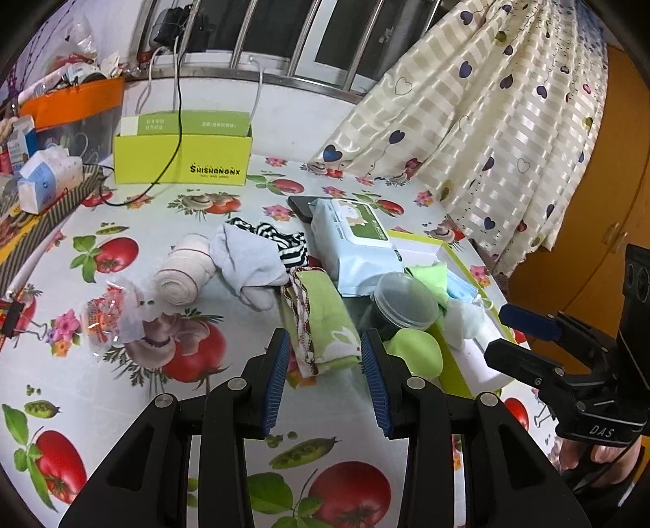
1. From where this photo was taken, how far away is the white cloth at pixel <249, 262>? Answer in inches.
8.4 inches
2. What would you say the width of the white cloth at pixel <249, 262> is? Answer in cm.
5.6 centimetres
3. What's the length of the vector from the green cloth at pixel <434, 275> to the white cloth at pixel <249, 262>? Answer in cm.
24.3 centimetres
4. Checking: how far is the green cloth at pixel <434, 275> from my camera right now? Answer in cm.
31.9 centimetres
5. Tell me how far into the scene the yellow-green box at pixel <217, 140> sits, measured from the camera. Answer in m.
0.355 metres
